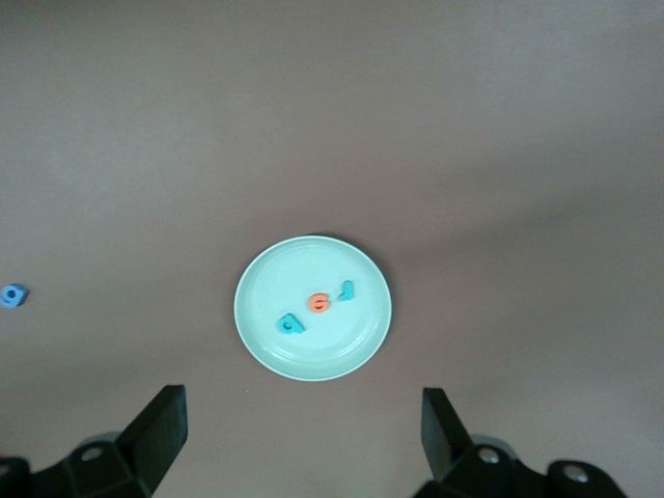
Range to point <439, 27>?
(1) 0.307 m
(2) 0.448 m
2
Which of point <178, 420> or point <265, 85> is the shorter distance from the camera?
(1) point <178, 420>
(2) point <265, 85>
1
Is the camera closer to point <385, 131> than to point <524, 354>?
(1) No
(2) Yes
2
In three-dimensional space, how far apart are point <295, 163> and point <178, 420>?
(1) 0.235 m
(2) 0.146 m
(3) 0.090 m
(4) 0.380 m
4
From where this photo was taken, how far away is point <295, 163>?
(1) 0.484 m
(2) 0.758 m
1
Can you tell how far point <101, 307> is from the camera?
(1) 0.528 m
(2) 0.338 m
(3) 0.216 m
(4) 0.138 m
1
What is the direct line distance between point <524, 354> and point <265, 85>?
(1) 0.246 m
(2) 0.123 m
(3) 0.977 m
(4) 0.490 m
4
